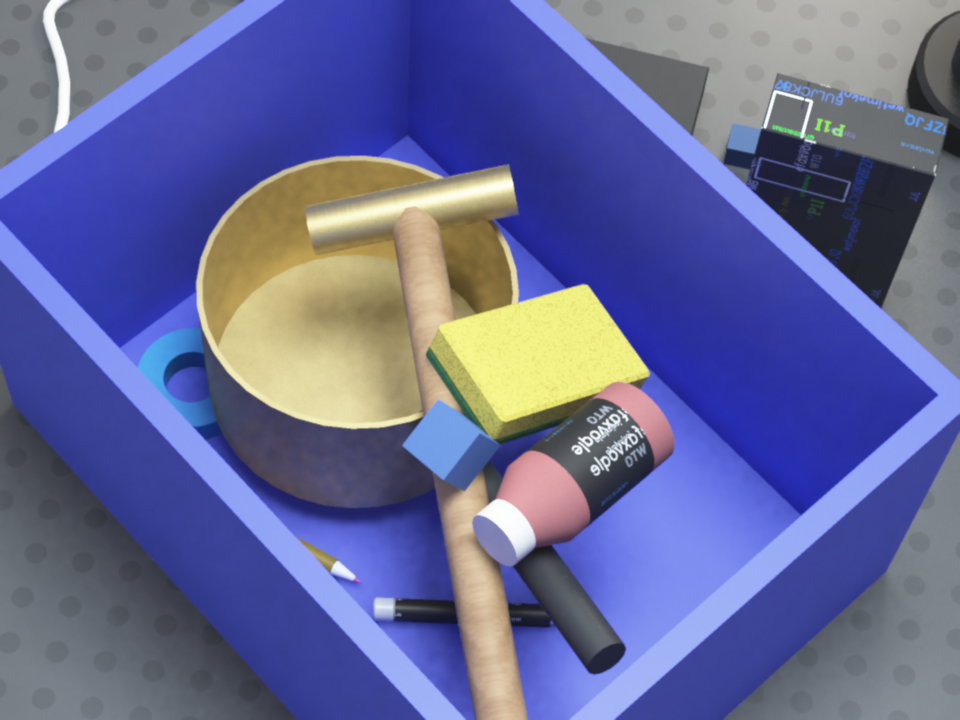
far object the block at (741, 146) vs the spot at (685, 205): the block at (741, 146)
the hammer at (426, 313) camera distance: 1.20 m
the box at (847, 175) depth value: 1.23 m
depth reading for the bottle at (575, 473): 1.12 m
